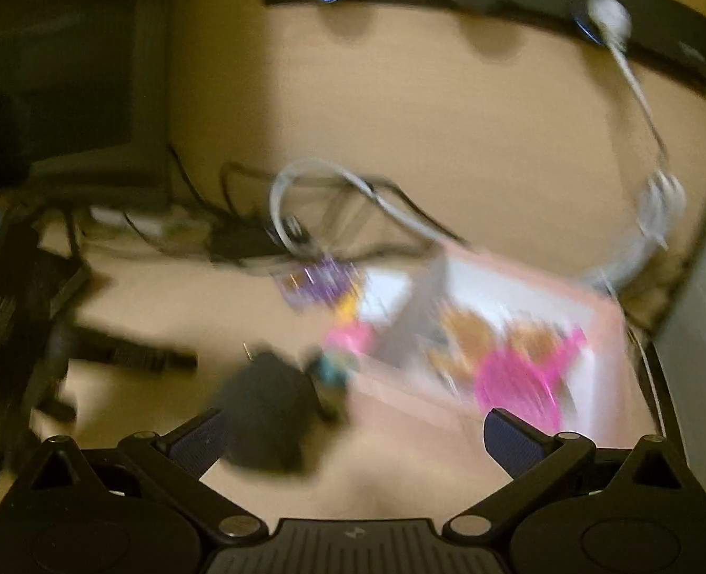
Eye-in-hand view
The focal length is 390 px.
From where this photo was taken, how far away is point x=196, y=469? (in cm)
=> Roughly 8.9 centimeters.
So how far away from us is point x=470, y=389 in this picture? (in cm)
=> 25.6 centimeters from the camera.
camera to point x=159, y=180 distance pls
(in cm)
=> The camera is 33.0 centimeters from point x=159, y=180.
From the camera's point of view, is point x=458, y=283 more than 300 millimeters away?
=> yes
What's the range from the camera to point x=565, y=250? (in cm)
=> About 38.7 centimeters.
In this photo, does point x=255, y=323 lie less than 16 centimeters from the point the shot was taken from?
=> no
